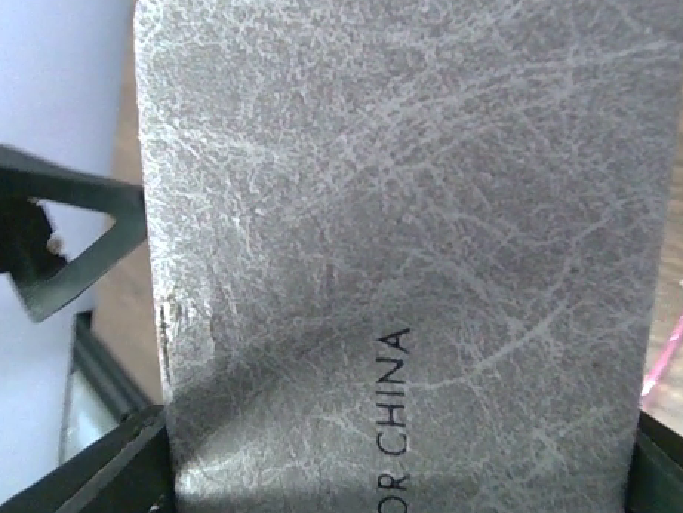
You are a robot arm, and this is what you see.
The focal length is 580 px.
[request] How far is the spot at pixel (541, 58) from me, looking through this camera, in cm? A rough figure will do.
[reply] 6 cm
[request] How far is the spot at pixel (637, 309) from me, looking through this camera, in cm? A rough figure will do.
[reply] 7 cm
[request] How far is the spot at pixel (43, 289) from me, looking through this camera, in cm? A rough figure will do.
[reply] 22 cm
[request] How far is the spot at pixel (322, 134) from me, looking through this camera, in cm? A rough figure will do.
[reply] 7 cm
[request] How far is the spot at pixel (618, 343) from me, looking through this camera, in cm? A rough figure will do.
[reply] 7 cm
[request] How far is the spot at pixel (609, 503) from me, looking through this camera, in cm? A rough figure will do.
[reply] 8 cm
